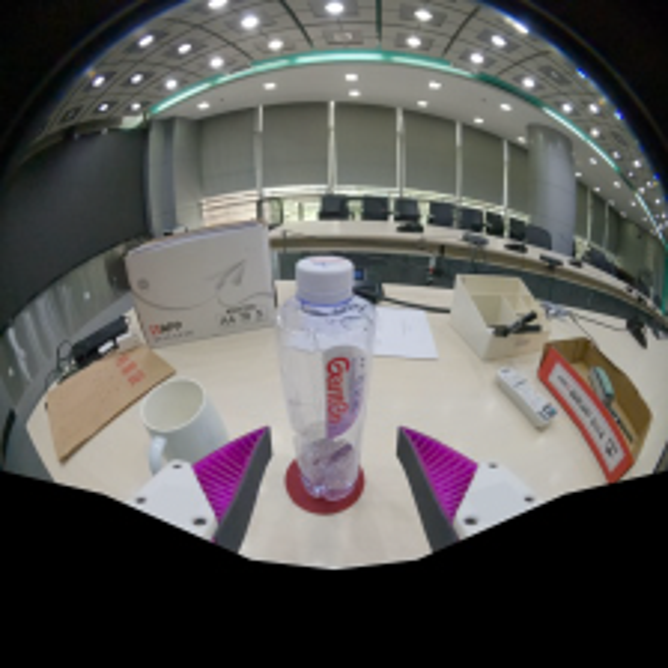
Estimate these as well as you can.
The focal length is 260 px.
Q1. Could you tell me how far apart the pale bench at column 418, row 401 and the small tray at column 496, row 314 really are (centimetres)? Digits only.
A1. 32.3

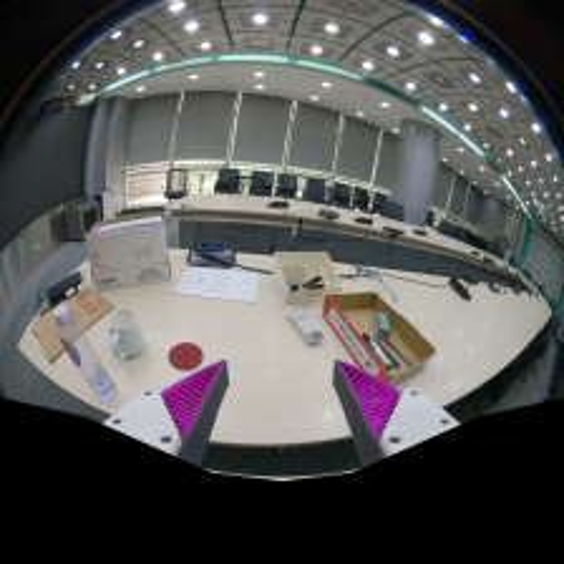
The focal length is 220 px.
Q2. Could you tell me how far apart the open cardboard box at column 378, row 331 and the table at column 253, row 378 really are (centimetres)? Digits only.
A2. 40.7

